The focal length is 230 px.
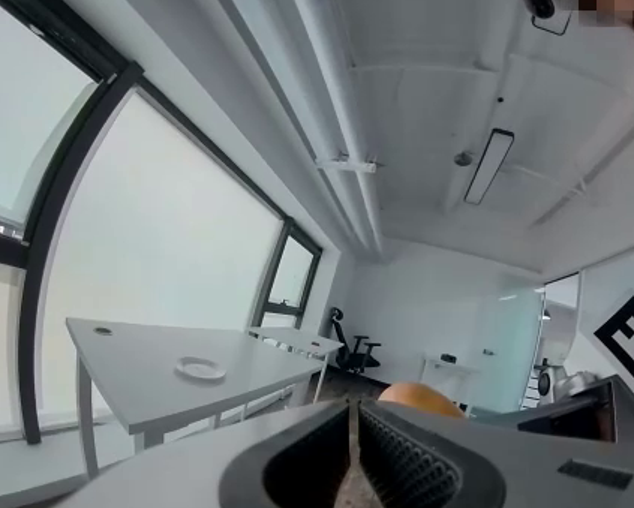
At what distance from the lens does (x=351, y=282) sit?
3.373 metres

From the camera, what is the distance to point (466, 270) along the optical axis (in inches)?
113.07

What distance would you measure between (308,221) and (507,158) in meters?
2.409

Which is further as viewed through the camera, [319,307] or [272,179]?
[319,307]

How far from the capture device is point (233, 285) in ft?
5.590

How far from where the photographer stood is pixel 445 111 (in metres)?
1.876

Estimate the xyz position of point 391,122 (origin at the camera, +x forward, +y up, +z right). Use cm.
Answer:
(227.4, 148.0, 76.7)

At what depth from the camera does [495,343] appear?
2405 millimetres

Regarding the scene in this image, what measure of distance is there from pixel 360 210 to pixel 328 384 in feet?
6.711

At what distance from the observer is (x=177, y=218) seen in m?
1.227

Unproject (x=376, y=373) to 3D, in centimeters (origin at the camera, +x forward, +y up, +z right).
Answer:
(283.5, -170.0, 81.7)

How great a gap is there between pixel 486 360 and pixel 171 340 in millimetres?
3513

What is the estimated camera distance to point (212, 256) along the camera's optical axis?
1.496m

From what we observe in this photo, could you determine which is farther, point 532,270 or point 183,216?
point 532,270

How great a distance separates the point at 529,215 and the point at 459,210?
1117 mm

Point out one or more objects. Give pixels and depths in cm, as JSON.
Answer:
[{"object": "plate", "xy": [198, 369], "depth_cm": 58.6}]

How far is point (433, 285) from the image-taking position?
2.967 metres

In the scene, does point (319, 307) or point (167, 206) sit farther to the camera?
point (319, 307)
